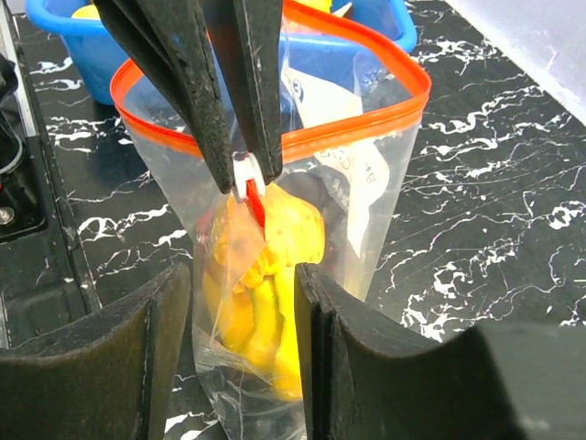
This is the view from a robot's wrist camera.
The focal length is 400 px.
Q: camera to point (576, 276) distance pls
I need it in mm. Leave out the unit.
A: 463
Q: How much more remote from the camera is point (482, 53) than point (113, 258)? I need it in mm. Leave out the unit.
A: 306
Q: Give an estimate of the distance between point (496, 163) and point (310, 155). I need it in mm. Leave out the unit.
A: 465
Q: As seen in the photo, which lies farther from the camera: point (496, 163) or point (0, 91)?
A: point (496, 163)
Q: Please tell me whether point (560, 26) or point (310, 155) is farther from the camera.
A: point (560, 26)
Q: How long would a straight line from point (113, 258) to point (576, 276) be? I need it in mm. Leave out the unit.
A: 496
